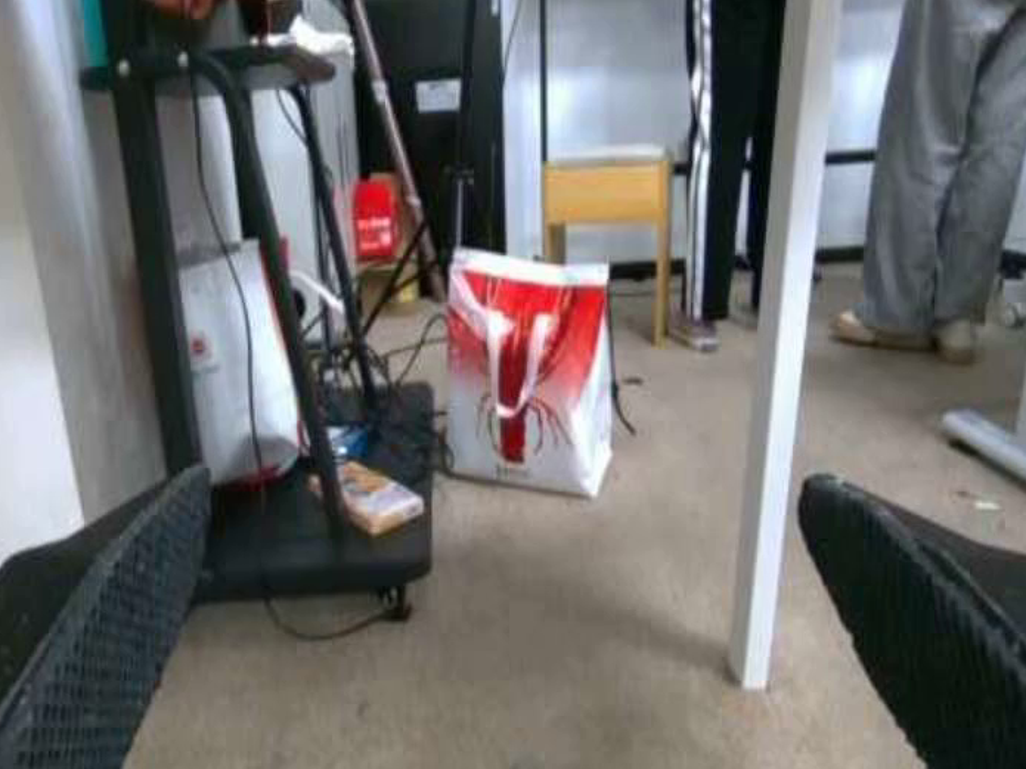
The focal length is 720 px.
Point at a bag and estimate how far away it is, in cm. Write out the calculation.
Location: (529, 335)
Opposite edges: (449, 374), (610, 374)
Span in the image = 610 - 449 = 161 px
Physical span ≈ 29.0 cm
Distance = focal length * physical span / span in the image = 720 * 29.0 / 161 = 129.7 cm
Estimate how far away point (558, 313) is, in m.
1.222
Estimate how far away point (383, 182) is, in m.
2.418
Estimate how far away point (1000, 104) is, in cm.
167.6
